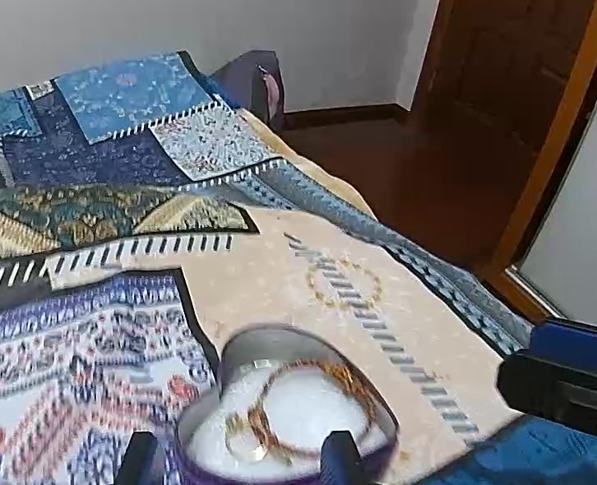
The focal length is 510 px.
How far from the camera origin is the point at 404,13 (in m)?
1.97

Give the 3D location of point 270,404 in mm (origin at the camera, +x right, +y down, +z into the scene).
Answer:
(-13, 79, 238)

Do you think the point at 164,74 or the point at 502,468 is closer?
the point at 502,468

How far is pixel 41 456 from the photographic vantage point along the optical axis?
19.8cm

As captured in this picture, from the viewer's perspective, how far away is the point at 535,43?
1.62 m

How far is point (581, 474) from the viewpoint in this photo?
218 millimetres

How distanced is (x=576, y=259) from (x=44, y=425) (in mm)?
1245

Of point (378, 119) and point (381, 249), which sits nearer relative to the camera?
point (381, 249)

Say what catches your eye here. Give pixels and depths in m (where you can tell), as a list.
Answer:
- red-gold bangle [326, 390]
- purple heart-shaped tin [284, 440]: 0.220 m

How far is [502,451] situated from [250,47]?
1.62 metres

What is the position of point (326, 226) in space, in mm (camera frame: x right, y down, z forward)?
(23, -14, 419)

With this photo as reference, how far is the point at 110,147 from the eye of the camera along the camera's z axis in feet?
2.01

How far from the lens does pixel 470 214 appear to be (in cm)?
175.8

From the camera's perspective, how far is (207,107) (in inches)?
27.18

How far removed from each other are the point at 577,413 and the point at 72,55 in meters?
1.47

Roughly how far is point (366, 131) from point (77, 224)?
192.5 centimetres

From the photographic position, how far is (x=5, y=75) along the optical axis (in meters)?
1.16
